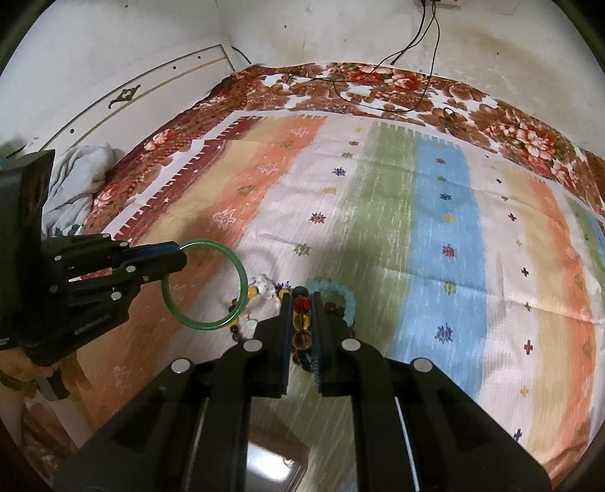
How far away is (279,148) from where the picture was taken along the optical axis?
452mm

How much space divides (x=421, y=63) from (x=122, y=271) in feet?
3.359

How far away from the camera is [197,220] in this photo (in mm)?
343

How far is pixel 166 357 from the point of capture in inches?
8.11

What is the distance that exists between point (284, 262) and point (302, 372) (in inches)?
5.24

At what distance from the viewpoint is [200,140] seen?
52.8 centimetres

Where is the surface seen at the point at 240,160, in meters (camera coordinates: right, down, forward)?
(-0.126, -0.172, 0.439)

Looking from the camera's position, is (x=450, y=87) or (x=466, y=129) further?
(x=450, y=87)

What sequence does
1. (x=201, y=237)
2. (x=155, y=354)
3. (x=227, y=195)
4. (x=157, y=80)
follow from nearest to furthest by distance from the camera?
(x=155, y=354)
(x=201, y=237)
(x=227, y=195)
(x=157, y=80)

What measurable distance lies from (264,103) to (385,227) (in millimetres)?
594

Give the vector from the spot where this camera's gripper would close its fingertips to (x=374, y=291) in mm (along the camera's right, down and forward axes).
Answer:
(79, 16, 119)

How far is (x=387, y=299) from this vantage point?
0.788 ft

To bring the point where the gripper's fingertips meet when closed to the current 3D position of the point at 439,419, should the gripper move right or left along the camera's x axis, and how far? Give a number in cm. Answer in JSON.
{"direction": "right", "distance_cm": 3.4}

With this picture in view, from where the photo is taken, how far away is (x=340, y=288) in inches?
9.94

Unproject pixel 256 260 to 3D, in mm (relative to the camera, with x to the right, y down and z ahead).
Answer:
(-57, 20, 288)

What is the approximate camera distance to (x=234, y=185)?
1.275 feet

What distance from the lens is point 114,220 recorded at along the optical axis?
36.4cm

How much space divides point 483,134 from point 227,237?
73.5 centimetres

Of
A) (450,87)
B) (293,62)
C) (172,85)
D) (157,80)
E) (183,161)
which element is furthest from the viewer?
(293,62)

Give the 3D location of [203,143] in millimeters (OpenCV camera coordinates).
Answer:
(-254, -258, 514)

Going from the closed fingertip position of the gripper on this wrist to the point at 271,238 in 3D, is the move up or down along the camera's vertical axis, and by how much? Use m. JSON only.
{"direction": "up", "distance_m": 0.045}

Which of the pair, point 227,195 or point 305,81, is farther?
point 305,81

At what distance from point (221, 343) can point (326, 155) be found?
0.365 metres

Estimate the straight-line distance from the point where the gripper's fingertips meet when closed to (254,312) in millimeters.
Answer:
133

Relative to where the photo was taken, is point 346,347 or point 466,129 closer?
point 346,347

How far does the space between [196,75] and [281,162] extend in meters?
0.787

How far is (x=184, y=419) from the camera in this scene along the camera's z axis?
0.043m
